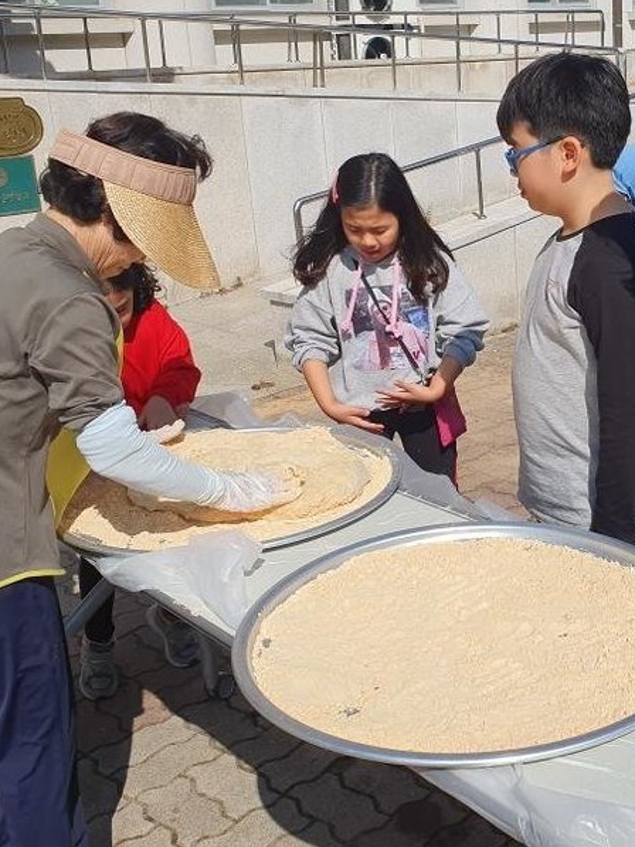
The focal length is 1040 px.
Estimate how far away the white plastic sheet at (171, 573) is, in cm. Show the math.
Opposite edges: (89, 560), (241, 621)
Actual size ~ 30.8 cm
Size in the image = sqrt((241 - 89)**2 + (621 - 560)**2) = 164 px
Depth = focal length * actual size / size in the image = 1040 * 30.8 / 164 = 195.3 cm
